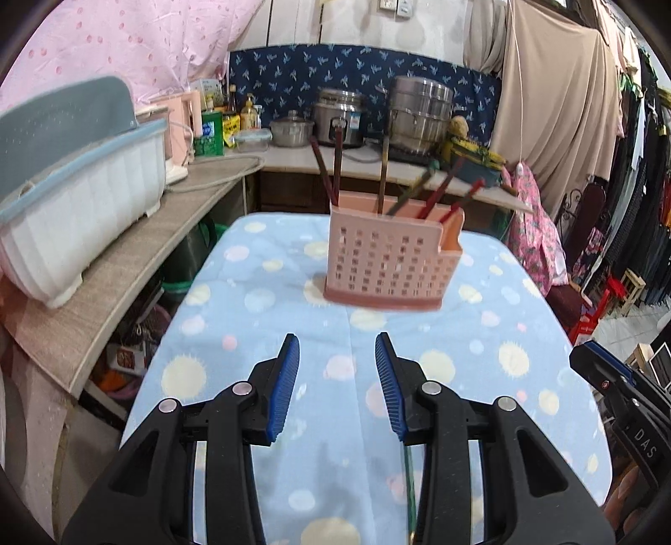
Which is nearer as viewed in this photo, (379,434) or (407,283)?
(379,434)

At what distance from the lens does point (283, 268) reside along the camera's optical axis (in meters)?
0.427

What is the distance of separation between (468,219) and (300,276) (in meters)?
0.855

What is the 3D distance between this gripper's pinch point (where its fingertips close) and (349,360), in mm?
187

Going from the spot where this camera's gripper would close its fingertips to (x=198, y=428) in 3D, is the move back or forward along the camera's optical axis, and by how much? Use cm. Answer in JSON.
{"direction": "back", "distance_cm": 7.0}

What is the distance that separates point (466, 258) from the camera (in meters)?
0.502

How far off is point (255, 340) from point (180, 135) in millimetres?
671

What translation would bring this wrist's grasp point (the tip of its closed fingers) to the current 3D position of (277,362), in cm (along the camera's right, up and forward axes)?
(-2.2, 0.0, -3.7)

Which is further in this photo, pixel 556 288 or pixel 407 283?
pixel 556 288

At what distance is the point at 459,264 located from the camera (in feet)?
1.580

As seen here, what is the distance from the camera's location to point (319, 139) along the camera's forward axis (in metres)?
1.001

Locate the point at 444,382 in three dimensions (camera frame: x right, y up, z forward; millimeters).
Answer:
(135, -137, 281)

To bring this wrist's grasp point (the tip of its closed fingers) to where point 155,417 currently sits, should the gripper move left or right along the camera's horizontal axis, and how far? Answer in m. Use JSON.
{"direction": "left", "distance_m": 0.055}

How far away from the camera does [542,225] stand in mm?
890

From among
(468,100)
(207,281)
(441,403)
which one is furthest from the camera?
(468,100)

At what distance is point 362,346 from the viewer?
31.9 centimetres

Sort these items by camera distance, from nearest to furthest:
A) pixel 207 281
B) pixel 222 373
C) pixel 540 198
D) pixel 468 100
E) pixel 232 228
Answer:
pixel 222 373, pixel 207 281, pixel 232 228, pixel 468 100, pixel 540 198

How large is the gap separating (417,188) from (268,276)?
0.267 metres

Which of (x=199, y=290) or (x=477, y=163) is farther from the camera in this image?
(x=477, y=163)

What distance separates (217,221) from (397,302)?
2.370 ft

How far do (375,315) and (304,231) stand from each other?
0.253m

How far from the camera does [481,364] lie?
30.0cm

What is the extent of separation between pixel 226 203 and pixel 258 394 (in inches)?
33.25

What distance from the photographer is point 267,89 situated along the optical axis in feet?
3.499

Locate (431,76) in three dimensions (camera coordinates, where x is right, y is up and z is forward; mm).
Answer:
(480, 987, 961)

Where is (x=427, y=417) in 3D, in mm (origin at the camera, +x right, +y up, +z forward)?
(28, -44, 65)

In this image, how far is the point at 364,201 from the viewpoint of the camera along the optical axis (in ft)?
1.116
